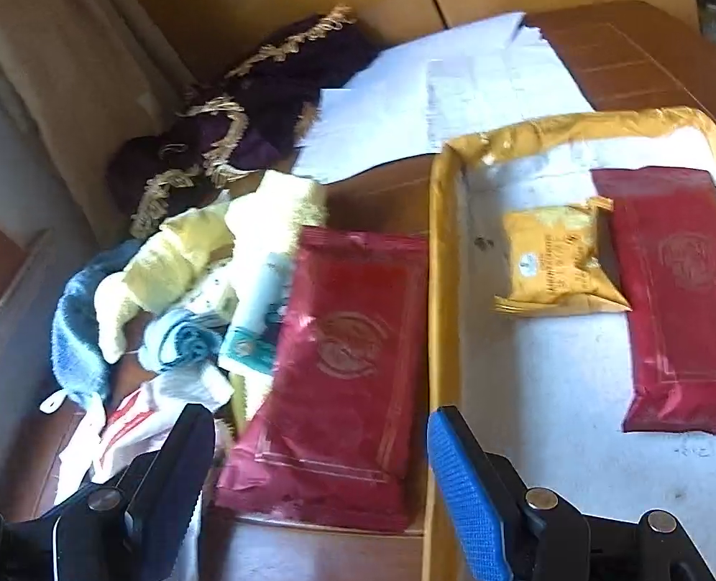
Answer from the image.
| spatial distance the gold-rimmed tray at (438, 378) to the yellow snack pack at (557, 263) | 8.4 centimeters. |
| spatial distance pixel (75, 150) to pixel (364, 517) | 49.6 centimeters. |
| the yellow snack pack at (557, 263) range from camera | 19.4 centimeters. |
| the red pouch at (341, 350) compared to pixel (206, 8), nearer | The red pouch at (341, 350). |
